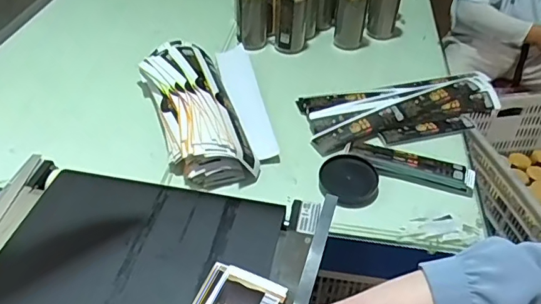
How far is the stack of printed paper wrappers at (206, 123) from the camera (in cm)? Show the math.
Edges: (162, 43), (225, 184)
Physical span: about 27.5 cm
Span in the image = sqrt((225 - 162)^2 + (184 - 43)^2) = 154 px
Focal length: about 490 px
Depth = focal length * physical span / span in the image = 490 * 27.5 / 154 = 87.5 cm
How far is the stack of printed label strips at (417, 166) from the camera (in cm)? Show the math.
Edges: (344, 150), (474, 183)
Physical span: about 22.1 cm
Span in the image = sqrt((474 - 344)^2 + (183 - 150)^2) = 134 px
Depth = focal length * physical span / span in the image = 490 * 22.1 / 134 = 80.8 cm
